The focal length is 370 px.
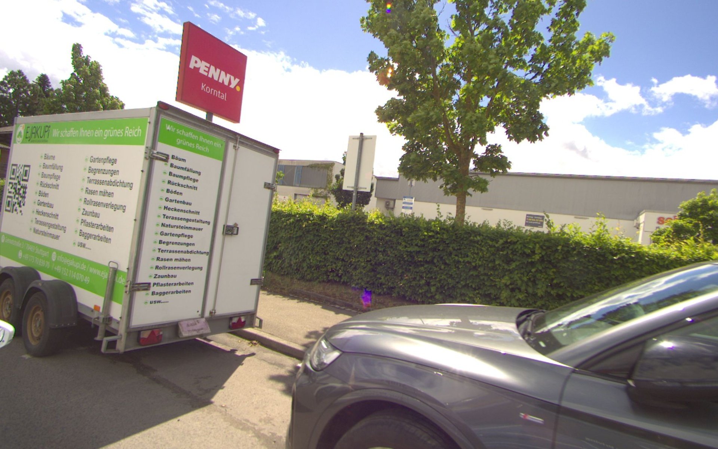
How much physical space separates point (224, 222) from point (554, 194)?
39288 mm

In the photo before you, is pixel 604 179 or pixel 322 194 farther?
pixel 322 194

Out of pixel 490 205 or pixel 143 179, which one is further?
pixel 490 205

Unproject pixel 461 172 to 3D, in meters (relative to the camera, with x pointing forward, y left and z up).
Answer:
(6.74, -1.84, 1.09)

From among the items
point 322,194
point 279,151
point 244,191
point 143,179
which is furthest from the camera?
point 322,194

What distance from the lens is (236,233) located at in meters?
3.94

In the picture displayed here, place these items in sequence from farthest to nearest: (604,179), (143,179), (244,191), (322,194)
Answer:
(322,194) > (604,179) > (244,191) > (143,179)

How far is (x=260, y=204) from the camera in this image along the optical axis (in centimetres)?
423

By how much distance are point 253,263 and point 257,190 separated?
0.79 metres

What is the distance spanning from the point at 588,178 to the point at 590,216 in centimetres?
355

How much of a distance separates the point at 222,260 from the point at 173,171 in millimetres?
985

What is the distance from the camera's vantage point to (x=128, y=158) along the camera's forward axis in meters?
3.21

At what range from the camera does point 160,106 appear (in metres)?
3.06

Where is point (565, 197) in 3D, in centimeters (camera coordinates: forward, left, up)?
(3643, -2019, 351)

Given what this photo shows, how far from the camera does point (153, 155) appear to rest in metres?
3.10

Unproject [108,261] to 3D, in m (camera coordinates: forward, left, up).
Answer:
(3.25, 2.22, -0.23)

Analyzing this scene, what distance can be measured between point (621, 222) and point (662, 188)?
411 cm

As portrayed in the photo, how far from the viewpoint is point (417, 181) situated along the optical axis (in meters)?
7.80

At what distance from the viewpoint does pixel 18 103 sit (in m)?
72.1

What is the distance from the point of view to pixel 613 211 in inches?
1352

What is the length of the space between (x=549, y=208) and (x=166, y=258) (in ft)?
130

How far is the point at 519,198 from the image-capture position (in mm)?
38542

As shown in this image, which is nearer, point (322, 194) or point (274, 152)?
point (274, 152)
